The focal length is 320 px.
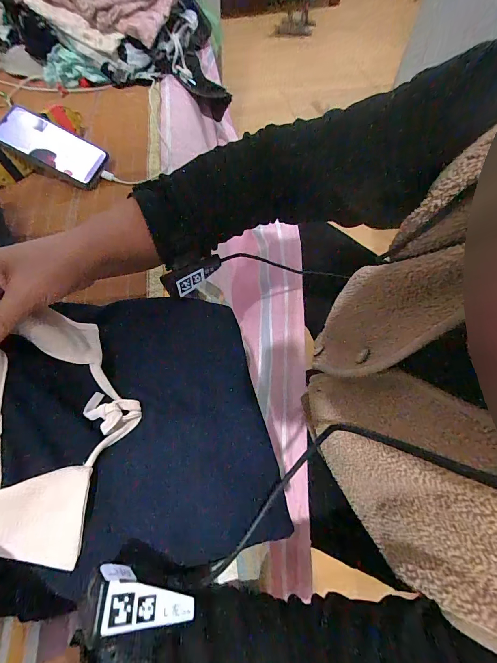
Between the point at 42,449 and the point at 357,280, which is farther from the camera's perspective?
the point at 357,280

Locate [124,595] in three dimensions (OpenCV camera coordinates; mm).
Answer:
(-75, 154, 192)

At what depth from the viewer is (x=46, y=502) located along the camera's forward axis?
23.9cm

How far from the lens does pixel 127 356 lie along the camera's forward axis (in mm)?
333

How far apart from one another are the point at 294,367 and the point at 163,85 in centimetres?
66.8

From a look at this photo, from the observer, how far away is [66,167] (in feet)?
1.530

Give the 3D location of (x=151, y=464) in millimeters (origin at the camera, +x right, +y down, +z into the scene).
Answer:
(-90, 119, 291)

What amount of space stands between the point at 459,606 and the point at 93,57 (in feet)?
3.101

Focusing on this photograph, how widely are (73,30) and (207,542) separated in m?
0.922

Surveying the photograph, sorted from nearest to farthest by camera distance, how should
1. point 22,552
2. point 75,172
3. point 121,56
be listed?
point 22,552, point 75,172, point 121,56

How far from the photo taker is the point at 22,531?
227 millimetres

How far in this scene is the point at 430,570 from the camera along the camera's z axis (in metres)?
0.224

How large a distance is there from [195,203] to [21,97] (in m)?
0.727

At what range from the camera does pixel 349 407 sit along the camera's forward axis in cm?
33.6

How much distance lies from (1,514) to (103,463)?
0.076 meters

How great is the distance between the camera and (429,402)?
0.265 metres

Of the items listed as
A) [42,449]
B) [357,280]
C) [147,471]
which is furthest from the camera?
[357,280]

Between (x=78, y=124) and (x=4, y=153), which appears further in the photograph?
(x=78, y=124)

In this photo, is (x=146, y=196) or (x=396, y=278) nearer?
(x=396, y=278)

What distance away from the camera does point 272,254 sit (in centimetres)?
71.6

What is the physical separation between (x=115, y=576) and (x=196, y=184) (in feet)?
1.053

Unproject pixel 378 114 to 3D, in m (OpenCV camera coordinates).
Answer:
(0.106, -0.181, 0.272)

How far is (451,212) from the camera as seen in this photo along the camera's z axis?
235 mm
